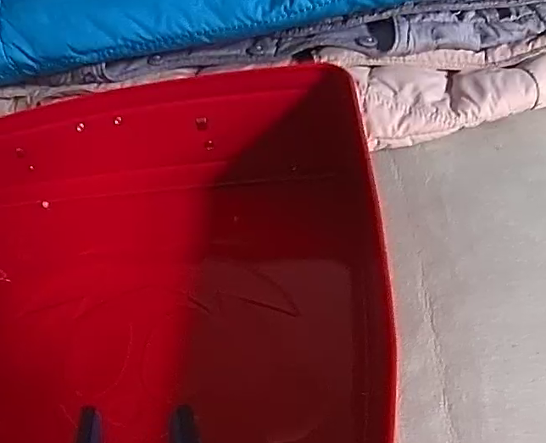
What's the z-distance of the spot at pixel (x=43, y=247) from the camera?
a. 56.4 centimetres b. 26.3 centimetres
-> b. 26.3 centimetres
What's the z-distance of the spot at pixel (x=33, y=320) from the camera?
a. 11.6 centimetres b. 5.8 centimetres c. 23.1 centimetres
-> c. 23.1 centimetres
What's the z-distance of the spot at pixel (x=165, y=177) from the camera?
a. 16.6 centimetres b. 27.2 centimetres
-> b. 27.2 centimetres
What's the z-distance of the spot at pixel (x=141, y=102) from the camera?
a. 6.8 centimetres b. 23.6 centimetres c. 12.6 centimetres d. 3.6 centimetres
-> b. 23.6 centimetres
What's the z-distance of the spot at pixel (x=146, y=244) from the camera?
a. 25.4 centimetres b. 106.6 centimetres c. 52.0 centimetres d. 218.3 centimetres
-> a. 25.4 centimetres
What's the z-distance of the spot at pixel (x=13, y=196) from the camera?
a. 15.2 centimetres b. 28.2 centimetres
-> b. 28.2 centimetres
